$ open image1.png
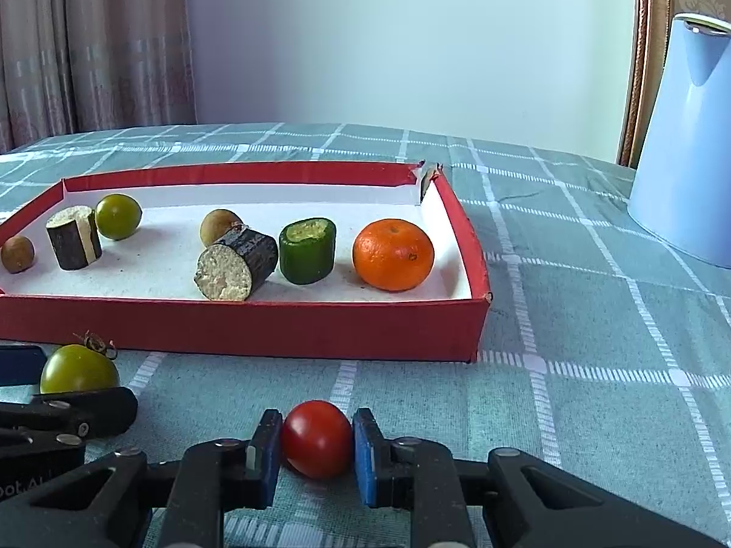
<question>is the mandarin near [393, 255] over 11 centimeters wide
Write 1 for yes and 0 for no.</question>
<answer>0</answer>
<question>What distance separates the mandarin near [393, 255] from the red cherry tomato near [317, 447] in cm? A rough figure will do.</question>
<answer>about 13 centimeters</answer>
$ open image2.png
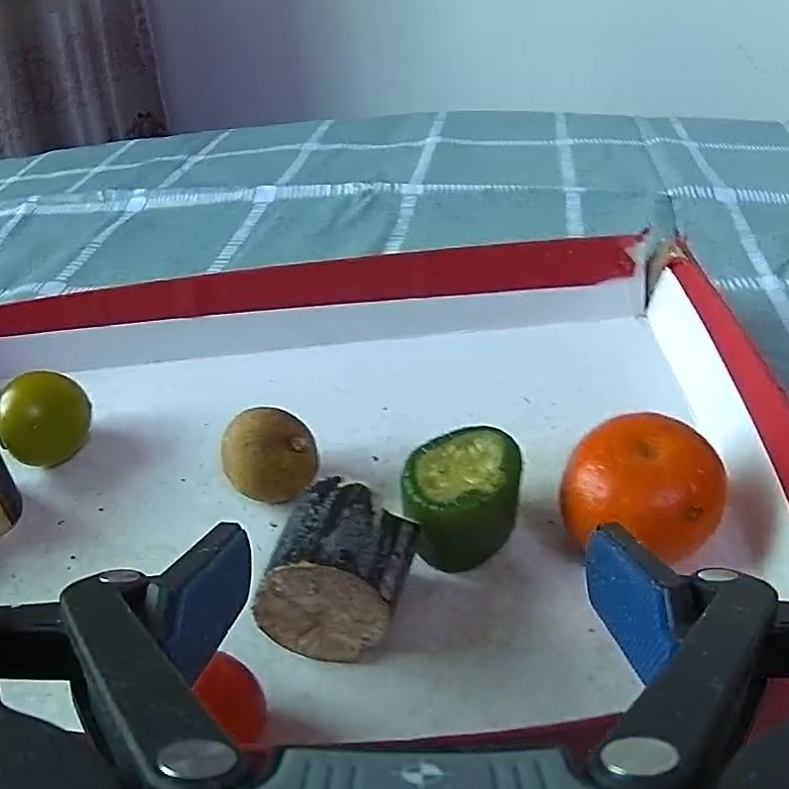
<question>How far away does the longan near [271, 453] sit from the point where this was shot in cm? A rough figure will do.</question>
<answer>about 22 centimeters</answer>
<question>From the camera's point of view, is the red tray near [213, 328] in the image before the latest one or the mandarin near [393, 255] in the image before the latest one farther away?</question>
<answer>the mandarin</answer>
